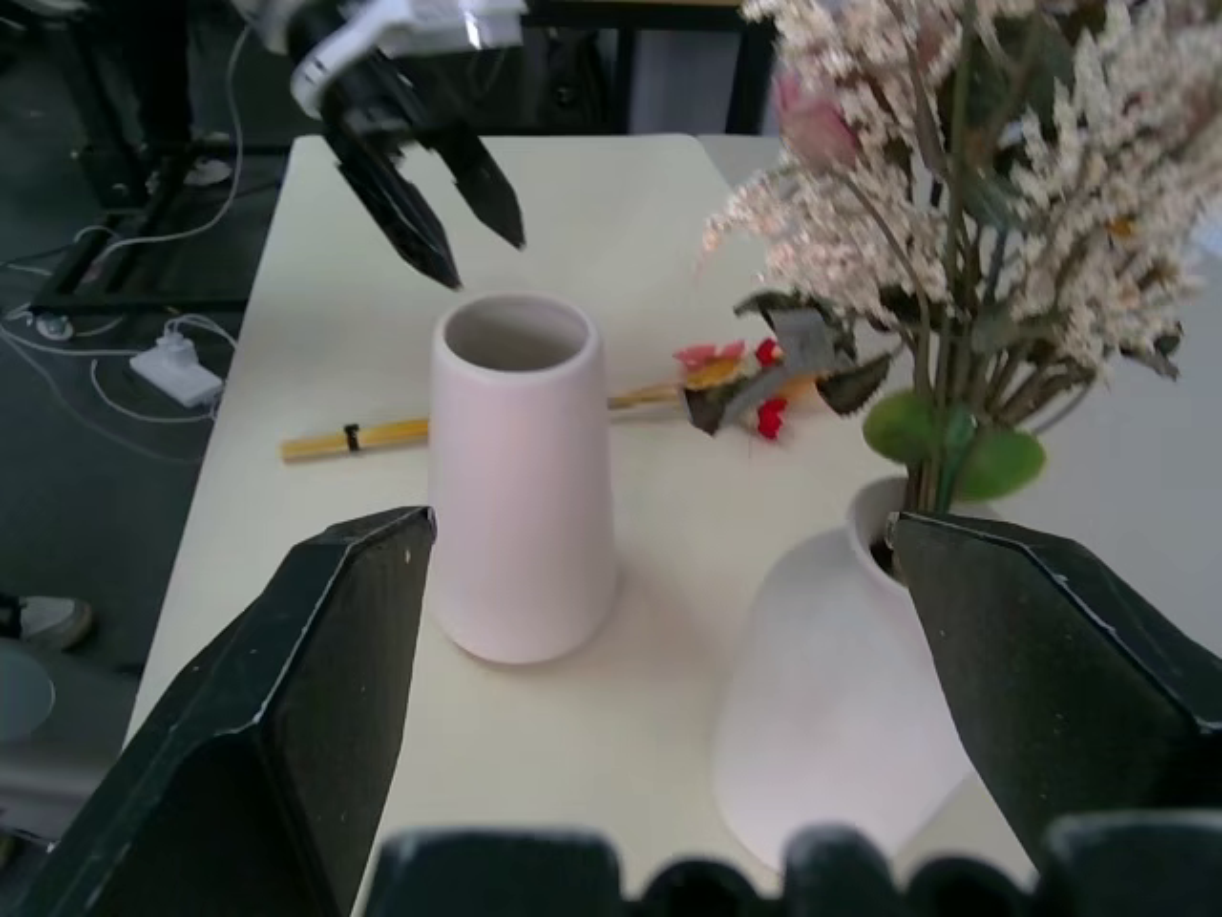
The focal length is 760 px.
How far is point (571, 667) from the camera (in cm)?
31.5
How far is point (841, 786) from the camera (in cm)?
21.8
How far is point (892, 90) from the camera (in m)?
0.144
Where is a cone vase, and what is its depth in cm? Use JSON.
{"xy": [522, 488], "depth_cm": 25.2}
